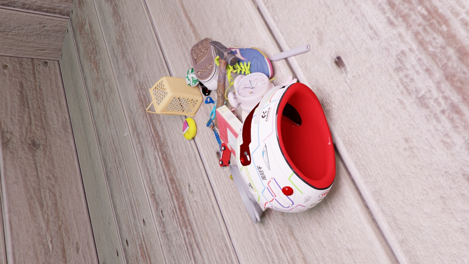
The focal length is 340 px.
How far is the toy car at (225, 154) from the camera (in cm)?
120.6
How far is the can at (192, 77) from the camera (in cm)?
130.6
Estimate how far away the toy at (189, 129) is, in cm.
139.2
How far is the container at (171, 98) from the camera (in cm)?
134.1
